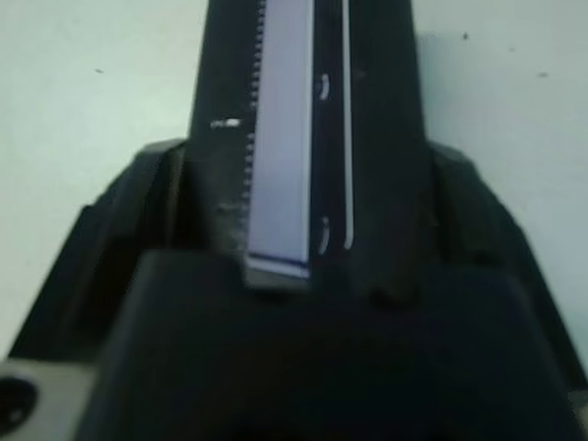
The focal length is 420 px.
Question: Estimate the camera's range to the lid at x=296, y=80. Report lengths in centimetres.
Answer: 10

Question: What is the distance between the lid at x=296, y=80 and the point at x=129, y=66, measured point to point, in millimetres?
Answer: 115

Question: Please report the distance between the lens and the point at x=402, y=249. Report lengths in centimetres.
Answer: 9

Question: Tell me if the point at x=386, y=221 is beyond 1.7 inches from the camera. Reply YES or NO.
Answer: YES.

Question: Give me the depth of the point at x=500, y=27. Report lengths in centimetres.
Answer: 16

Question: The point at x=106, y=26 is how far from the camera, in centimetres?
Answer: 19

